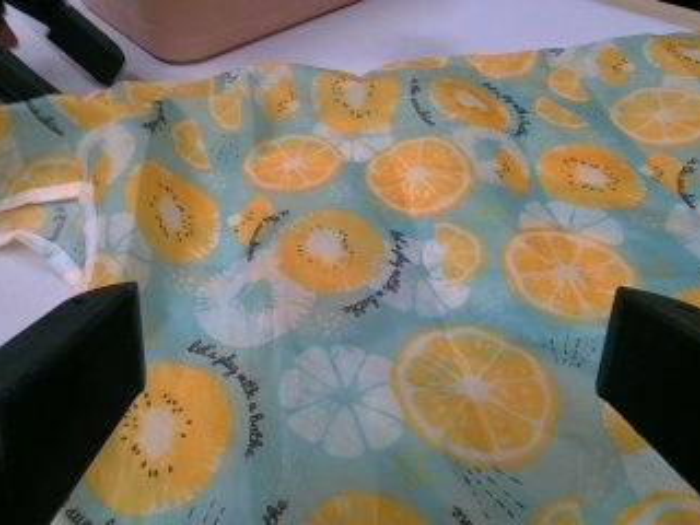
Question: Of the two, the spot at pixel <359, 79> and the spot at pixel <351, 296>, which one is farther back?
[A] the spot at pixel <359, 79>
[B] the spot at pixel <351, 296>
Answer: A

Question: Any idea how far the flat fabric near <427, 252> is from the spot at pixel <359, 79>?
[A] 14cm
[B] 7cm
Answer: A

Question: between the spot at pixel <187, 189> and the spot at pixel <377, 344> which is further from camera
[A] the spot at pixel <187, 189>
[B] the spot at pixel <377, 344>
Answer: A

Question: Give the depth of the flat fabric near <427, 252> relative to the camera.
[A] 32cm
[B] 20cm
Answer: B

